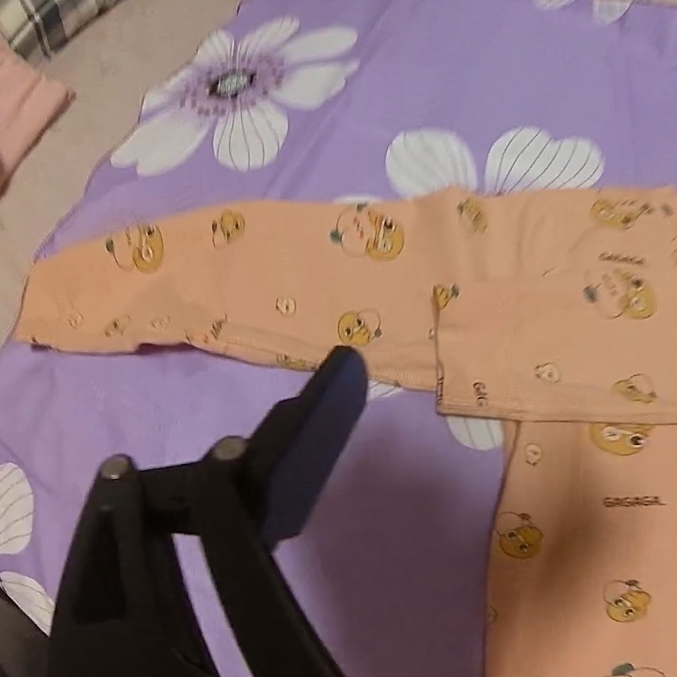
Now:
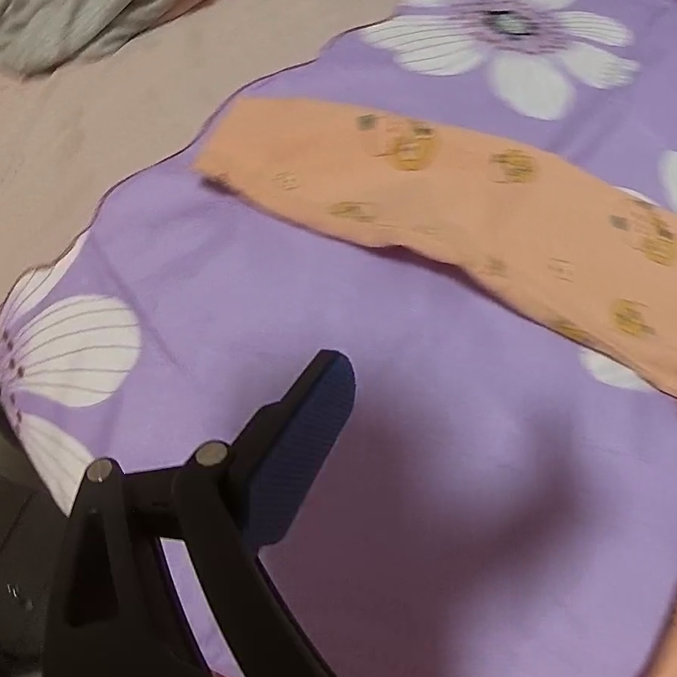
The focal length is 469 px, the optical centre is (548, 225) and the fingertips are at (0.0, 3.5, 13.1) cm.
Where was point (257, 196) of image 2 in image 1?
[60, 342]
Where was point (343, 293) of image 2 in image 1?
[125, 398]
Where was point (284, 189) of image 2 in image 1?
[74, 328]
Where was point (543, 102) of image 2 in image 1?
[260, 148]
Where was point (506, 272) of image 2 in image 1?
[222, 333]
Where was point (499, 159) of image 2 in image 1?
[216, 225]
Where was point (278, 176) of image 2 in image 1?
[69, 319]
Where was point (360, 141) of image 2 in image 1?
[113, 261]
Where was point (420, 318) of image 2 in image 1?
[177, 396]
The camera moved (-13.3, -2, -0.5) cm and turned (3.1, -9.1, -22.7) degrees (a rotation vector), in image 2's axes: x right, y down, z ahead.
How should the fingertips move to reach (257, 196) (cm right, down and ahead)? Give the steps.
Match in image 1: (60, 342)
Lens distortion: too large to triangulate
Depth: about 21.4 cm
Right of the camera: about -15.4 cm
Down from the camera: about -1.5 cm
From the fingertips = (right, down, depth) - fingertips = (-15.4, -1.5, 21.4) - (0.0, 3.5, 13.1) = (-15.4, -5.0, 8.3) cm
Between the fingers? no
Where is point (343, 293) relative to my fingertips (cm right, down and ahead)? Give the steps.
Match in image 1: (125, 398)
Lens distortion: too large to triangulate
Depth: about 21.1 cm
Right of the camera: about -10.0 cm
Down from the camera: about 3.3 cm
From the fingertips = (right, down, depth) - fingertips = (-10.0, 3.3, 21.1) - (0.0, 3.5, 13.1) = (-10.0, -0.2, 8.0) cm
Between the fingers? no
